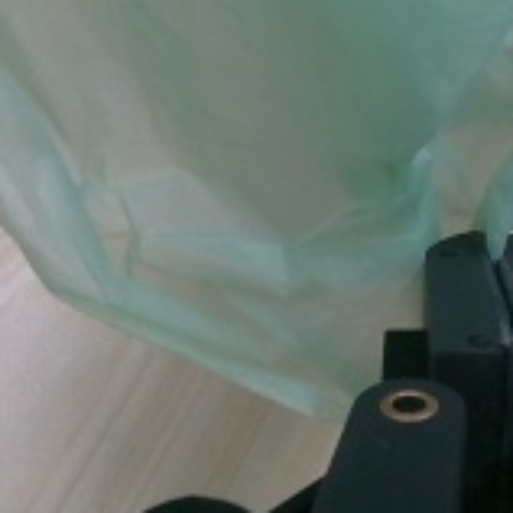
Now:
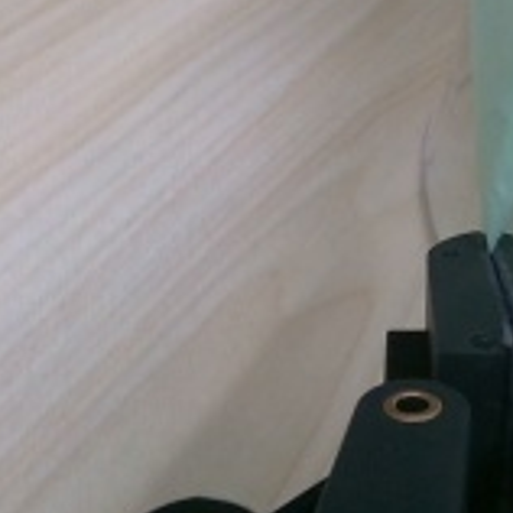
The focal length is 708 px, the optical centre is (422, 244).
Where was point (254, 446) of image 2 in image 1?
[38, 423]
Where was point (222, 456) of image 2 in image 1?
[6, 435]
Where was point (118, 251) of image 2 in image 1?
out of view
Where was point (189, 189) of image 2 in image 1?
out of view
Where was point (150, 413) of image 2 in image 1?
out of view
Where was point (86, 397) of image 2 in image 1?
out of view
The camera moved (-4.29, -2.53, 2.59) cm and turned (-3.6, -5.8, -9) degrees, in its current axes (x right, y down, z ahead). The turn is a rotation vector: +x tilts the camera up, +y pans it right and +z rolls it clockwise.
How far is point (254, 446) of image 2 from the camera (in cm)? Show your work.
Same point in image 1: (38, 423)
Lens distortion: small
Without the rotation = (38, 423) rotated by (3.6, 5.8, 9) degrees = (111, 316)
Shift in x = 111 − 254 = -143 px
Pixels from centre = 111 − 422 = -311 px
Depth = (focal length × move right − pixels from centre × move ahead) ÷ shift = (708 × (-4.29) − (-311) × 2.59) ÷ (-143) = (-3037.32 − (-805.49)) ÷ (-143) = -2231.83 ÷ (-143) = 15.6 cm
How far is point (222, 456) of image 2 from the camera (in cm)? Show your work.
Same point in image 1: (6, 435)
Lens distortion: small
Without the rotation = (6, 435) rotated by (3.6, 5.8, 9) degrees = (82, 322)
Shift in x = 82 − 222 = -140 px
Pixels from centre = 82 − 422 = -340 px
Depth = (focal length × move right − pixels from centre × move ahead) ÷ shift = (708 × (-4.29) − (-340) × 2.59) ÷ (-140) = (-3037.32 − (-880.6)) ÷ (-140) = -2156.72 ÷ (-140) = 15.4 cm
